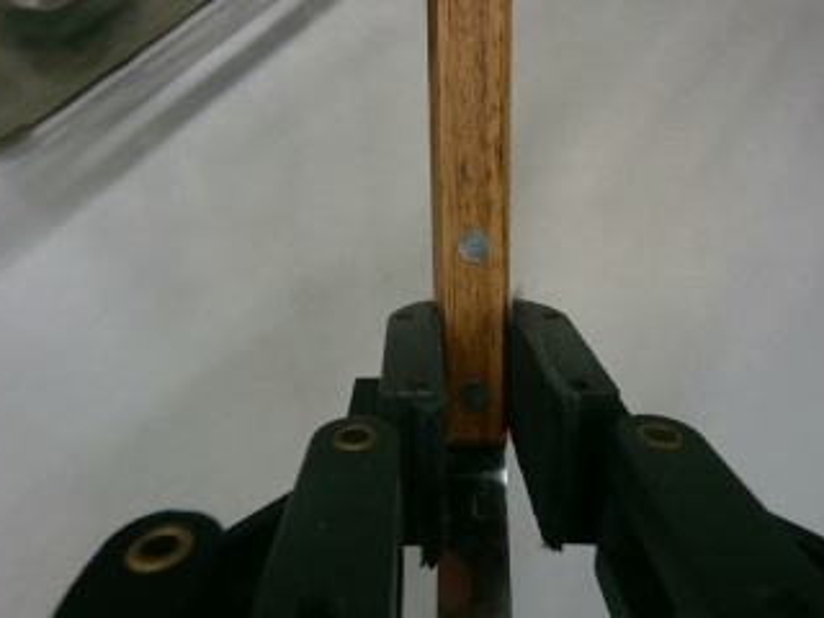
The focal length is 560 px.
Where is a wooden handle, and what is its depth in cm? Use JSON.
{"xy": [485, 132], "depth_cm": 8.7}
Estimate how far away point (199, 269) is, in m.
0.149
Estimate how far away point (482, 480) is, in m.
0.089
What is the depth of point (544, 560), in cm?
13.9
